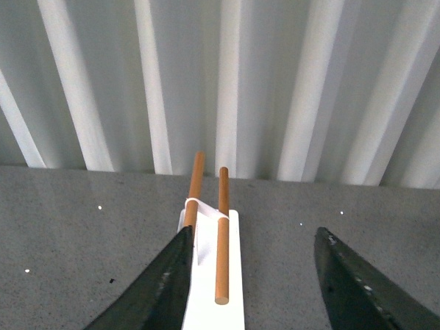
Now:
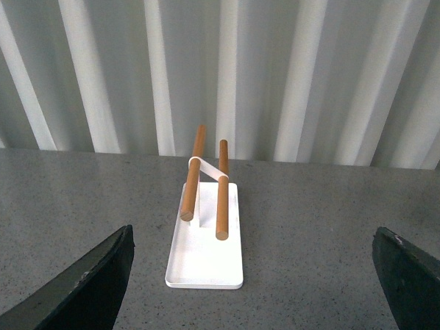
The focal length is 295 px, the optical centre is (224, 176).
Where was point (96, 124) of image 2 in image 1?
[87, 142]
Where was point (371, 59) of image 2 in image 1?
[386, 76]
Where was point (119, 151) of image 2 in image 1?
[112, 168]
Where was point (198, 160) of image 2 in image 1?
[195, 202]
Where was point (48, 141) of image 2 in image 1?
[36, 157]
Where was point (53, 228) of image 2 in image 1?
[39, 268]
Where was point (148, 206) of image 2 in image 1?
[143, 238]
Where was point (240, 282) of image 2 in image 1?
out of view
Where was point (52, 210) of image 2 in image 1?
[39, 244]
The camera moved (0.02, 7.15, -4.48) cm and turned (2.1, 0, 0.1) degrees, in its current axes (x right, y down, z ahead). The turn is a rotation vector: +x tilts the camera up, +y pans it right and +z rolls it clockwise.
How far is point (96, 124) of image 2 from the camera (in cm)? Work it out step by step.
Match in image 1: (87, 142)
Lens distortion: small
Without the rotation = (87, 142) rotated by (-2.1, 0, -0.1) degrees = (87, 153)
Disparity in y = 153 - 124 = 29 px
Pixels from centre = 153 - 176 = -23 px
Depth = (focal length * move down - pixels from centre * move ahead) / disparity = (295 * 7.15 - (-23) * (-4.48)) / 29 = (2109.25 - 103.04) / 29 = 2006.21 / 29 = 69.2 cm
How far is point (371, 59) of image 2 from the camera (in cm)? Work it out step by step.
Match in image 1: (386, 76)
Lens distortion: small
Without the rotation = (386, 76) rotated by (-2.1, 0, -0.1) degrees = (384, 88)
Disparity in y = 88 - 59 = 29 px
Pixels from centre = 88 - 176 = -88 px
Depth = (focal length * move down - pixels from centre * move ahead) / disparity = (295 * 7.15 - (-88) * (-4.48)) / 29 = (2109.25 - 394.24) / 29 = 1715.01 / 29 = 59.1 cm
